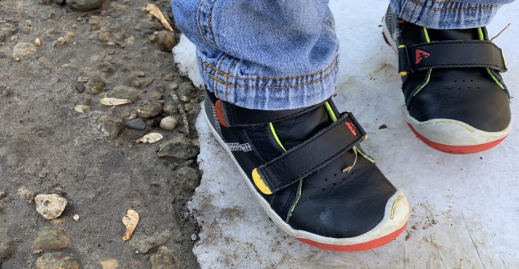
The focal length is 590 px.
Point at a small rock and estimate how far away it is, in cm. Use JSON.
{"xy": [179, 151], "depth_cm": 46.8}
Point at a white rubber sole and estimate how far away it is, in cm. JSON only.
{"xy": [377, 232], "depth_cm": 38.3}
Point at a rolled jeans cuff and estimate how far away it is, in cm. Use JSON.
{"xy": [265, 87], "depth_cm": 37.5}
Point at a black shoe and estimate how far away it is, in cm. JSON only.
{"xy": [311, 174], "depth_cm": 40.0}
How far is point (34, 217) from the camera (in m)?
0.42
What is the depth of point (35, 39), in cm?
54.3
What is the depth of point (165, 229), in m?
0.43
